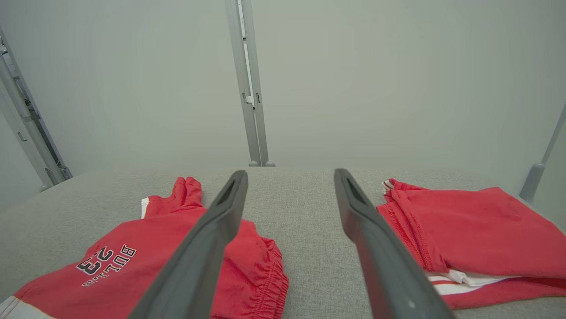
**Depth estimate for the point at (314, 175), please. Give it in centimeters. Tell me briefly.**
It's about 47.3 cm away.

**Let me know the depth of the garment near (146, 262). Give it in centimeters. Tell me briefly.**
Around 23.0 cm.

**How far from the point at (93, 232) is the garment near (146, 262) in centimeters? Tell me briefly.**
That's roughly 19.9 cm.

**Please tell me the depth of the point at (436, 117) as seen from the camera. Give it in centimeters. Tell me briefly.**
Close to 69.1 cm.

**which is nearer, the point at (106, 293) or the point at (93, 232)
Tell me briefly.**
Pretty sure it's the point at (106, 293).

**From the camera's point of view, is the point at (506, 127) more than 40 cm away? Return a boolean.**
True

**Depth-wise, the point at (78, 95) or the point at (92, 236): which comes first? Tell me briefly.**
It's the point at (92, 236).

